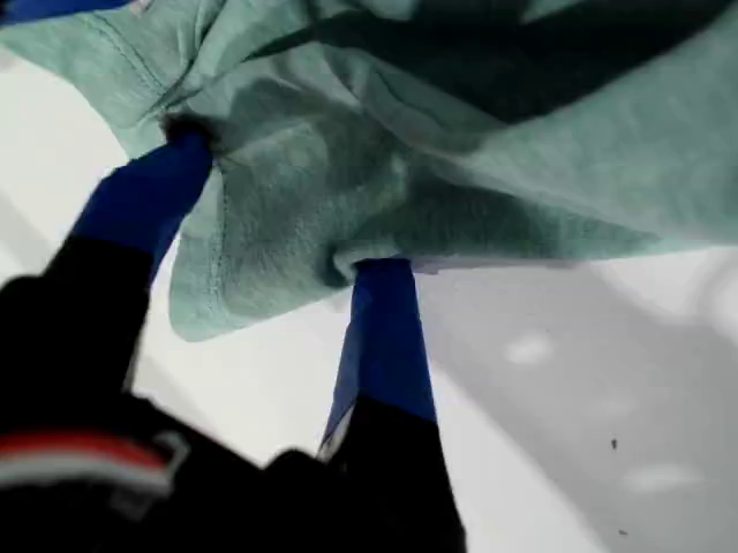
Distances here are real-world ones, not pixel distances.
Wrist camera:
Pixel column 544, row 507 lies at a distance from pixel column 601, row 497 of about 19 mm.
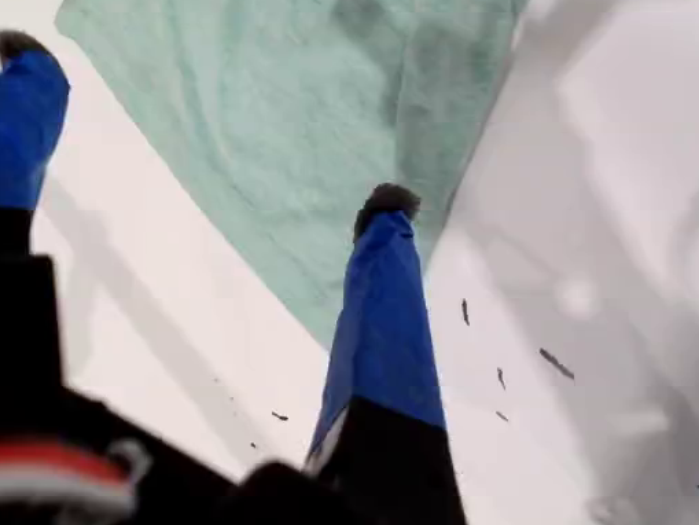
Pixel column 269, row 153 lies at a distance from pixel column 78, row 69 of about 136 mm.
